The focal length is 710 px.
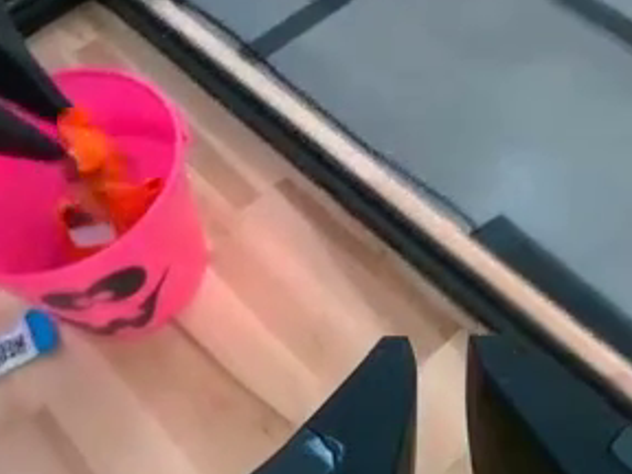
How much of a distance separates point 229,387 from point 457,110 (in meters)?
1.264

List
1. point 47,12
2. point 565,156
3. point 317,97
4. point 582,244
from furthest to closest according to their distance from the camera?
1. point 317,97
2. point 565,156
3. point 582,244
4. point 47,12

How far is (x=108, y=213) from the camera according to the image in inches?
19.14

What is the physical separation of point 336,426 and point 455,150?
1512 millimetres

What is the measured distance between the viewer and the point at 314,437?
0.072m

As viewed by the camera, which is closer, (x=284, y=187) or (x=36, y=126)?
(x=36, y=126)

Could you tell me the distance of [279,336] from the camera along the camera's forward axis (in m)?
0.461

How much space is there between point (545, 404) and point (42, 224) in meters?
0.464

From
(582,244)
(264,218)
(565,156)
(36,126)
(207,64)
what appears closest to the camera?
(36,126)

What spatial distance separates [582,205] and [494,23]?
1.839 feet

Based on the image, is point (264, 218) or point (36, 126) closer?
point (36, 126)

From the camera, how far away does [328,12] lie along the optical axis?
1.819m

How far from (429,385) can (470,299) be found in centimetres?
5.9

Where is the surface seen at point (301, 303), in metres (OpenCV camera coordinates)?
(-0.008, 0.044, 0.471)

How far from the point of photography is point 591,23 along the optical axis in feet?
5.544

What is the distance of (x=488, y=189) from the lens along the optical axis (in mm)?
1475

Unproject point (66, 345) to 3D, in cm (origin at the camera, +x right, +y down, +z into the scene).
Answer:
(-16.0, 7.1, 48.1)

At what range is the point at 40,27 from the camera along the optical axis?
648mm

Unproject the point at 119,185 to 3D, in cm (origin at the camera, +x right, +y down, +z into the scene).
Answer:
(-12.7, -3.4, 48.3)

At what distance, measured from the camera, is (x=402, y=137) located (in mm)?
1577

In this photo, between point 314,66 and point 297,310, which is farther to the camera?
point 314,66

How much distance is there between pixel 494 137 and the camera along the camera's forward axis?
1546 millimetres

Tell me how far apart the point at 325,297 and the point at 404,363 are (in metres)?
0.377
